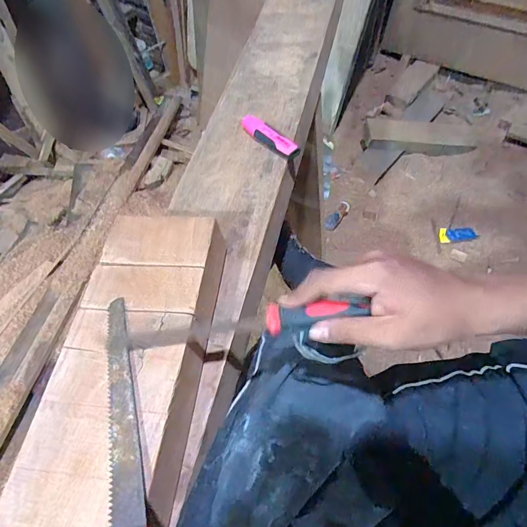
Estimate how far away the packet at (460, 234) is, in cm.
129.8
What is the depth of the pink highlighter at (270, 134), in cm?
51.7
